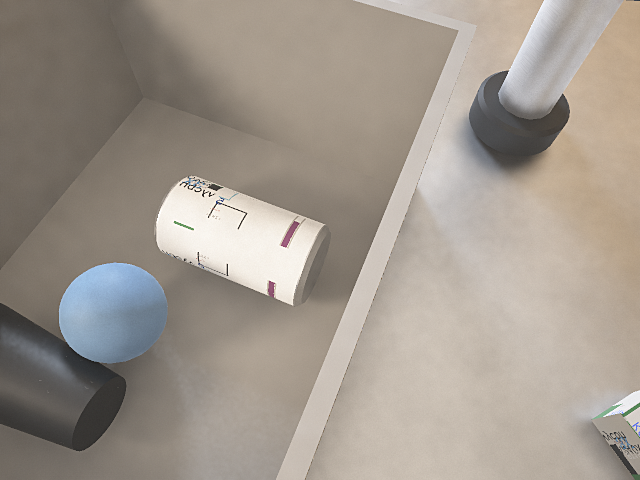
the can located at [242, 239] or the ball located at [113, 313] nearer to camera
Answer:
ball
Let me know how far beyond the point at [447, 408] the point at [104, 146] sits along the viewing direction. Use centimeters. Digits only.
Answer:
10.1
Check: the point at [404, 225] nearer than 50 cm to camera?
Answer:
Yes
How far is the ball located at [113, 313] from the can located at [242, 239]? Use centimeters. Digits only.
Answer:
9.5
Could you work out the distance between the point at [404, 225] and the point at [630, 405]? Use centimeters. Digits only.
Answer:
20.9
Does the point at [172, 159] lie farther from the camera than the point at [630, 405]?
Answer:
Yes
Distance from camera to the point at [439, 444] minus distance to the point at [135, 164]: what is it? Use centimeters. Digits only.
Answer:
-10.4
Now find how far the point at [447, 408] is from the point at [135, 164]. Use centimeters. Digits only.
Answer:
34.3
